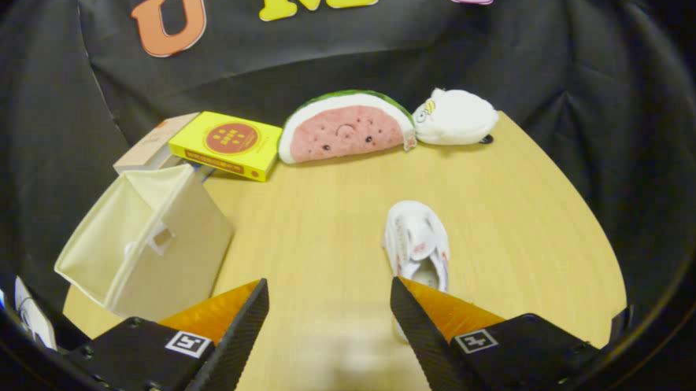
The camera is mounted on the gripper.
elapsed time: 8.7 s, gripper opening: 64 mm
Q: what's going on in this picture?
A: a gripper is reaching over a light wooden table with a white shoe, a couple of plush toys, some boxes and a cream fabric bin, with a dark cloth hanging behind.
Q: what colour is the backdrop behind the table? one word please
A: black
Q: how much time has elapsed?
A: 8.7 seconds have elapsed.
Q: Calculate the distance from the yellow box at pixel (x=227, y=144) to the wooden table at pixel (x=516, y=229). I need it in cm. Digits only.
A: 63
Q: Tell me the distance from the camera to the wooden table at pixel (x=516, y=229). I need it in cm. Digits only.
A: 36
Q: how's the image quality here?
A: bright but a bit soft and blurry
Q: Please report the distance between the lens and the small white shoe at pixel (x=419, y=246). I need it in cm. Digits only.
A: 27
